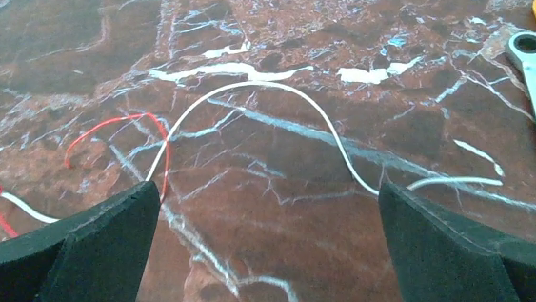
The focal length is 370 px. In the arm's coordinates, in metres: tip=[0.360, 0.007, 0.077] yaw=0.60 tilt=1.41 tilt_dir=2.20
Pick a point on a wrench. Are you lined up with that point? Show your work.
Wrench: pixel (527, 49)
Where the gripper would land, going straight down: (281, 240)
Offset right in the image ≈ 0.160 m
Offset up in the image ≈ 0.112 m
Image right, in the arm's axes = (cos(yaw), sin(yaw)) = (cos(0.60), sin(0.60)) = (0.825, 0.565)
Image up, in the arm's axes = (-sin(yaw), cos(yaw)) = (-0.565, 0.825)
Move = offset right · image right + offset up · image up = 0.160 · (0.825, 0.565) + 0.112 · (-0.565, 0.825) = (0.069, 0.183) m
Goal = tip + move = (0.360, 0.007) + (0.069, 0.183) = (0.429, 0.190) m
Length of the move = √(0.069² + 0.183²) = 0.196 m
Lined up (within 0.02 m)? 0.196 ≥ 0.02, so no
